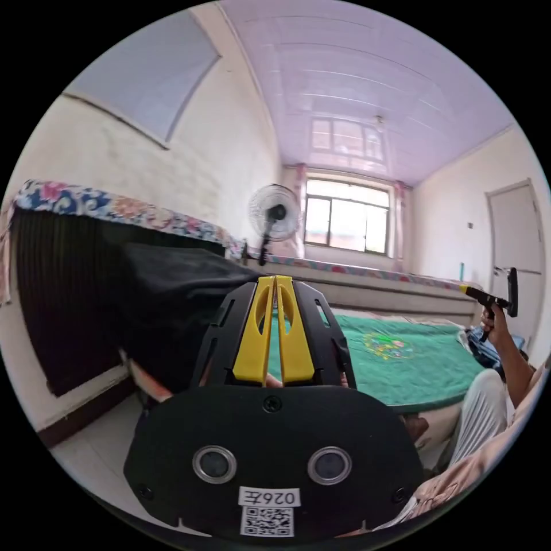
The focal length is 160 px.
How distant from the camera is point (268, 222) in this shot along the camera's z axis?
172.2cm

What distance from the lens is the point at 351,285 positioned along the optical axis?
2280mm

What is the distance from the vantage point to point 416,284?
2129 millimetres

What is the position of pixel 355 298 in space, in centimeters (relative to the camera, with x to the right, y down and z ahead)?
(120.7, 27.5, 230.4)

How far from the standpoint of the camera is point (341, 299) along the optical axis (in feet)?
7.665

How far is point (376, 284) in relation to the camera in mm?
2223

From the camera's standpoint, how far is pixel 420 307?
217.8 centimetres

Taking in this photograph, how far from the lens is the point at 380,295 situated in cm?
224.6

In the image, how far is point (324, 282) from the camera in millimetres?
2328

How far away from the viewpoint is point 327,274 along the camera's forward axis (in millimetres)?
2301
